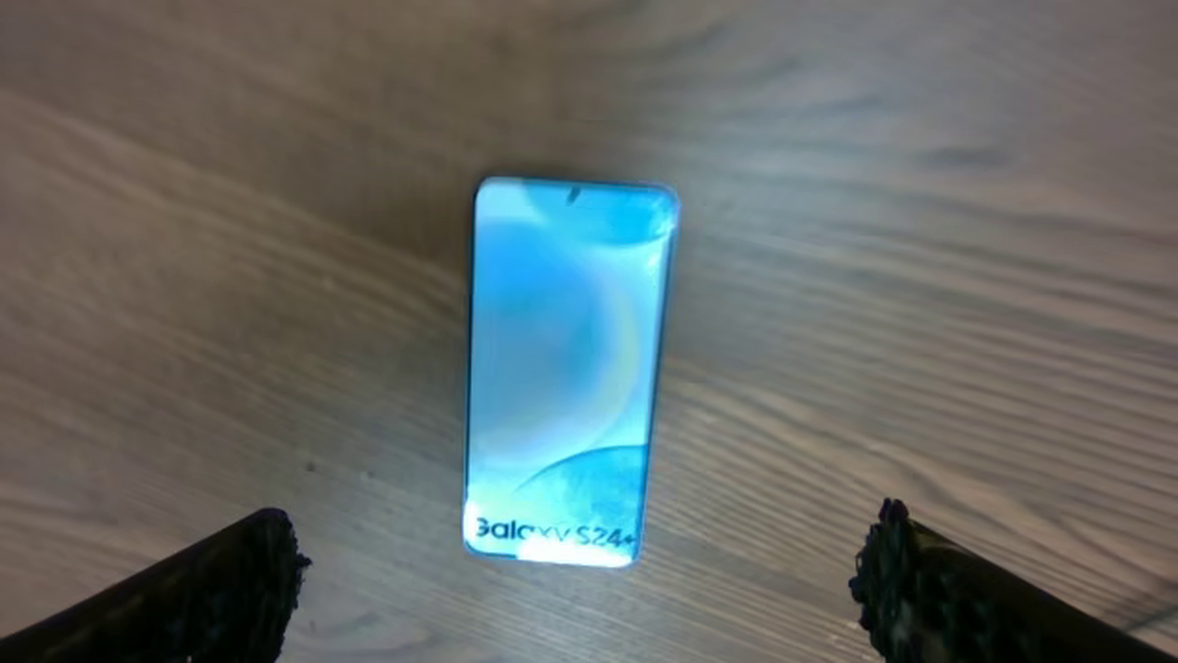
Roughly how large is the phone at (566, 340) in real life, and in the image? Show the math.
True size ~ 15.7 cm
Endpoints: (549, 560), (579, 182)
Apparent size = sqrt((579 - 549)**2 + (560 - 182)**2) = 379 px
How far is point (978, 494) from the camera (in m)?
0.256
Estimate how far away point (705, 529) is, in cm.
26.2
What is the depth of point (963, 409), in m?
0.247
